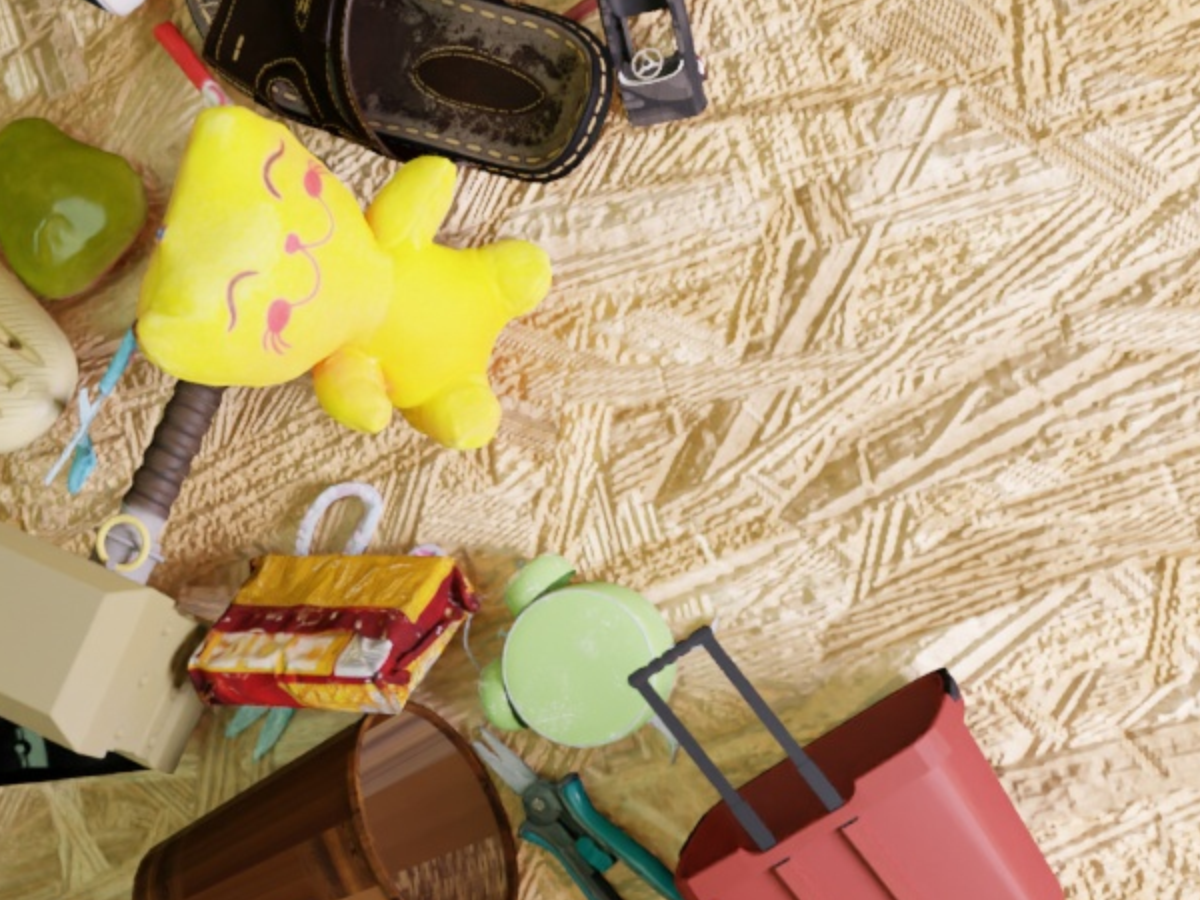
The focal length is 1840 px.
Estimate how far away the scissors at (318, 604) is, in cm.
100.0
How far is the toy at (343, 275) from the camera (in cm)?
88.4
